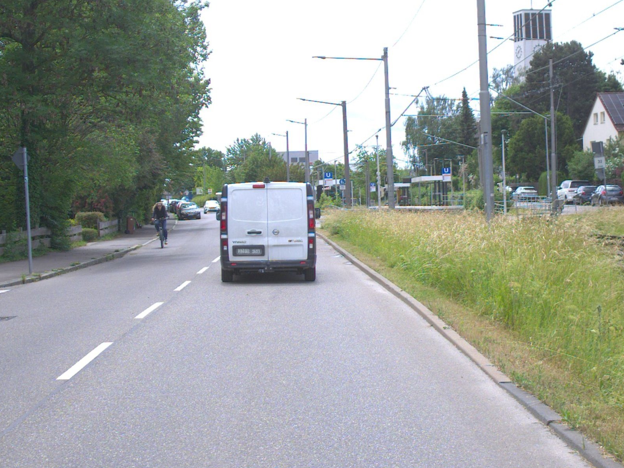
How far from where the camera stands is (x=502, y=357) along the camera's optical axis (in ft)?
40.2

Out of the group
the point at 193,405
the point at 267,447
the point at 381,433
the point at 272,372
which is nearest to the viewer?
the point at 267,447

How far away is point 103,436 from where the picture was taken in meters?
8.76

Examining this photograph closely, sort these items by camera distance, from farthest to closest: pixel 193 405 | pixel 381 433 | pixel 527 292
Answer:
pixel 527 292 > pixel 193 405 > pixel 381 433

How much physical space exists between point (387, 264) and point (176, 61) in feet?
48.4

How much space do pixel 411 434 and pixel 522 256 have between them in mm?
8610

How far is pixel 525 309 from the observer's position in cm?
1422

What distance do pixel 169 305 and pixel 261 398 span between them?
9.04 metres

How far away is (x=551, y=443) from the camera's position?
8.50m

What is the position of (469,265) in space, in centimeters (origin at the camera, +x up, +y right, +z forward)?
(-44, 218, 1867)

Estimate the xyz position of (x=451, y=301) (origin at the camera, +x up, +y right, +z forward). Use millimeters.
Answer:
(-934, 1939, 18720)

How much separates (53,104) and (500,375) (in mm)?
30097

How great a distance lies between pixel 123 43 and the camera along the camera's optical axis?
40.1 m

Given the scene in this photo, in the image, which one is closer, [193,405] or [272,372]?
[193,405]

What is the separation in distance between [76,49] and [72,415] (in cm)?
3694

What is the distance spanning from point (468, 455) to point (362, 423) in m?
1.29

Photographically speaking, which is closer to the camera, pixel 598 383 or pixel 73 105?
pixel 598 383

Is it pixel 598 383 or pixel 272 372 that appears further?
pixel 272 372

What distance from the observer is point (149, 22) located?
41176 millimetres

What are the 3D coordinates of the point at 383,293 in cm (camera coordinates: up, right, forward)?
(-97, 117, 2195)

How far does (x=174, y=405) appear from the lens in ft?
33.3

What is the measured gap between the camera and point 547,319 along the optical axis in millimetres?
13541

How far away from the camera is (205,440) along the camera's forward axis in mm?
8587
